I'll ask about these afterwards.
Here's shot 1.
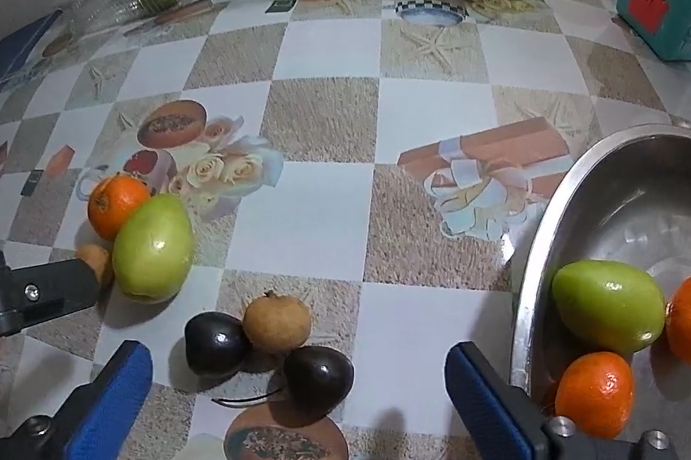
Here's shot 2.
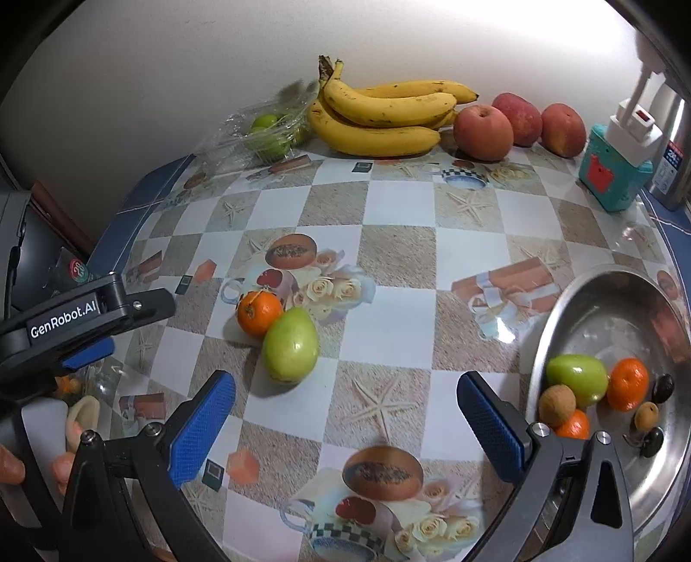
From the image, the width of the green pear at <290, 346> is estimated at 1.6 inches.
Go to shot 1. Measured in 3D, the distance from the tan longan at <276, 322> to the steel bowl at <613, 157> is 6.6 inches.
